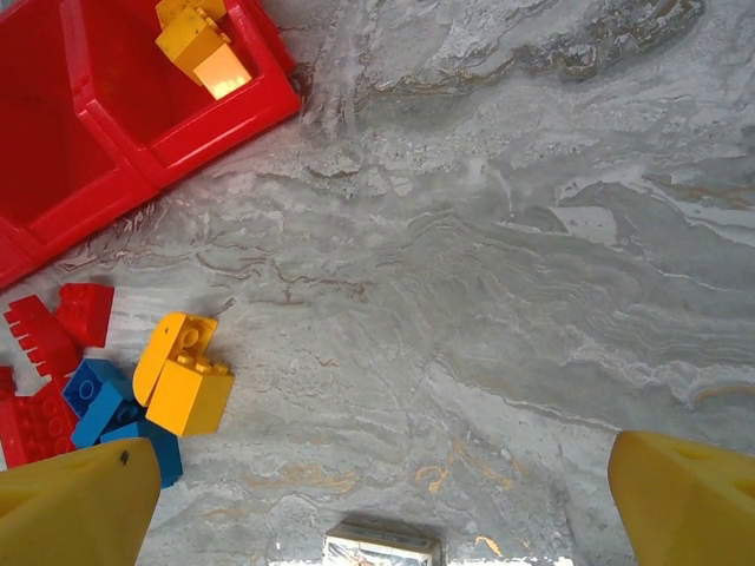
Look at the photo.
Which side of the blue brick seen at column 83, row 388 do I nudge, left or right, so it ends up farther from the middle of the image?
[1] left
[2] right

2

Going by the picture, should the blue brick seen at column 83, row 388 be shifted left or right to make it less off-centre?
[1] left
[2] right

2

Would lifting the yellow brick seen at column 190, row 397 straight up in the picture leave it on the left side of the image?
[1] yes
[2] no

1

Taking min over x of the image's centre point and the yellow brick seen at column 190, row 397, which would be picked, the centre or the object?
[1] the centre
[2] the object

2

